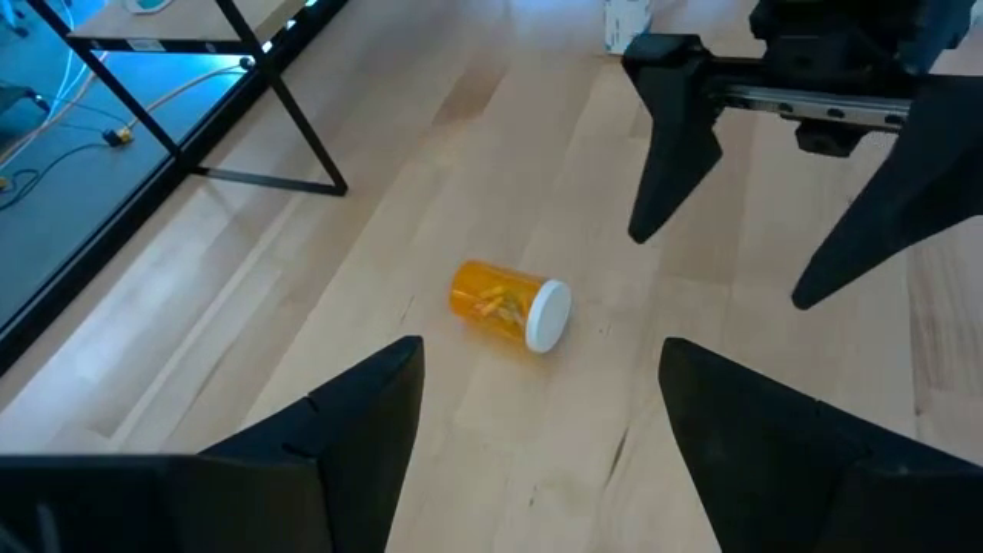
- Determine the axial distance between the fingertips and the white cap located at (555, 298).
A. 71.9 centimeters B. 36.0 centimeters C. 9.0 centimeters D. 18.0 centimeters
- D.
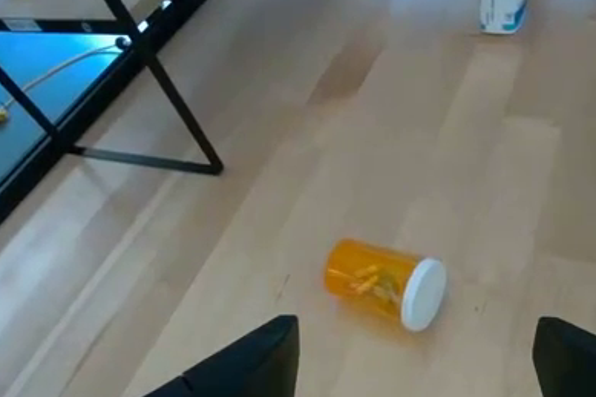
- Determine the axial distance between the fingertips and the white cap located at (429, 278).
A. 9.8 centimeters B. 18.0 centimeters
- B.
